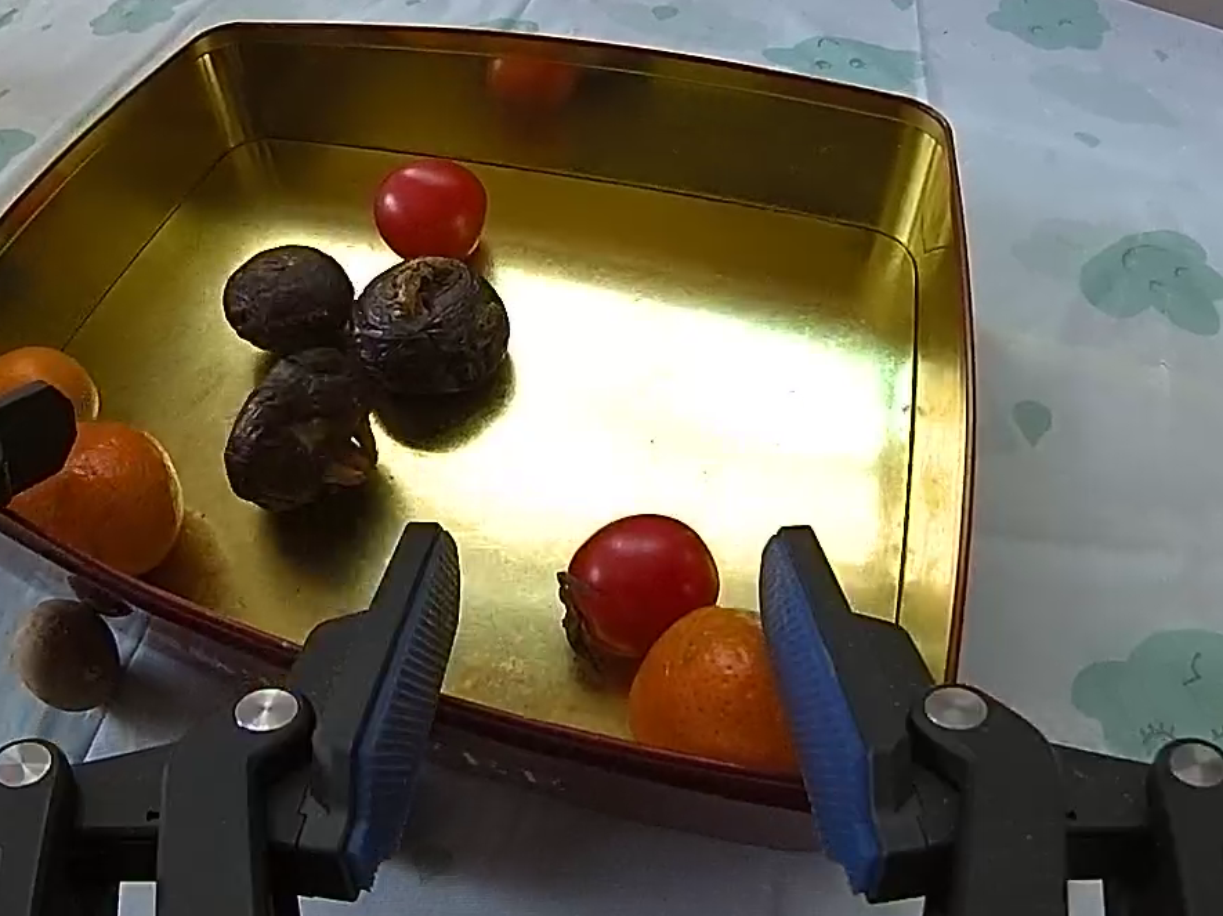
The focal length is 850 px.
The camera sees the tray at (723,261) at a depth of 24.0 centimetres.
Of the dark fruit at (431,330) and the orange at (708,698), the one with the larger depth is the dark fruit.
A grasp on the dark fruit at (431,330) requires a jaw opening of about 3.8 centimetres.
